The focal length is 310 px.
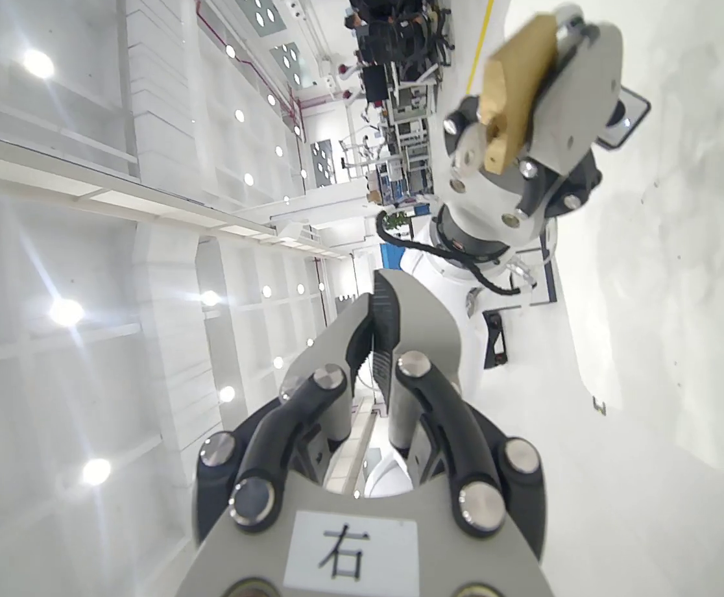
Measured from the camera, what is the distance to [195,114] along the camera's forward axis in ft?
13.24

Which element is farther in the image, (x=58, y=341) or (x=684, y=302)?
(x=58, y=341)

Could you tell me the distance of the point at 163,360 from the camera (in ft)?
10.62

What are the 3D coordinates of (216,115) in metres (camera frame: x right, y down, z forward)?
(-2.343, -2.958, 4.747)

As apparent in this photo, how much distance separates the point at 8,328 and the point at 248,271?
3119mm

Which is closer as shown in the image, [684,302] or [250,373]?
[684,302]

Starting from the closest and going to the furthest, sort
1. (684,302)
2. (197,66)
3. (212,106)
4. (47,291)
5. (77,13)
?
(684,302)
(47,291)
(77,13)
(197,66)
(212,106)

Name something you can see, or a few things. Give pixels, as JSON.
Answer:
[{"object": "padlock", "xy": [514, 114]}]

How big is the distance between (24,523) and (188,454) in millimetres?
1502

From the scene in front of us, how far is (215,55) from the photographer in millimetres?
4753

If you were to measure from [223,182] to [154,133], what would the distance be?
1326 millimetres

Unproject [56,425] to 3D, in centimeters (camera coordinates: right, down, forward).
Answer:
(-254.2, 106.3, 234.2)

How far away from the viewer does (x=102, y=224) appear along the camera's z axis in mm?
2945

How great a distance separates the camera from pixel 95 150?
9.905 ft

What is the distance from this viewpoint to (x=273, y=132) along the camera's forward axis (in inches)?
243.22

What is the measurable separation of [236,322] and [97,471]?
7.915ft

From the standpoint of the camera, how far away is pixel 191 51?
4003 mm

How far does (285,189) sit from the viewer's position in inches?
252.88
